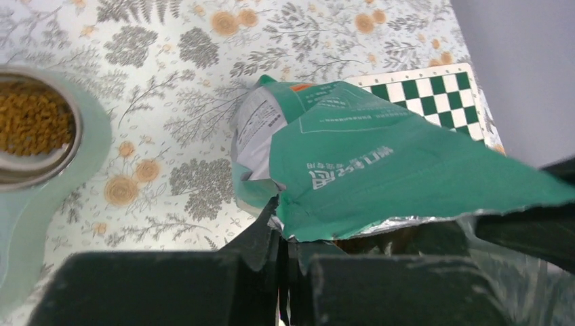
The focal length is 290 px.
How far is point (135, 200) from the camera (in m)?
0.386
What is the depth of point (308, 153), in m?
0.142
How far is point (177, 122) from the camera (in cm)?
41.3
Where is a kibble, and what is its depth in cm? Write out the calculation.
Pixel: (36, 120)
Endpoints: (36, 82), (36, 154)
Apparent size = 154 − 82 = 72 px
Physical size ≈ 8.3 cm
Distance from the camera = focal length × physical size / apparent size = 290 × 8.3 / 72 = 33.4 cm
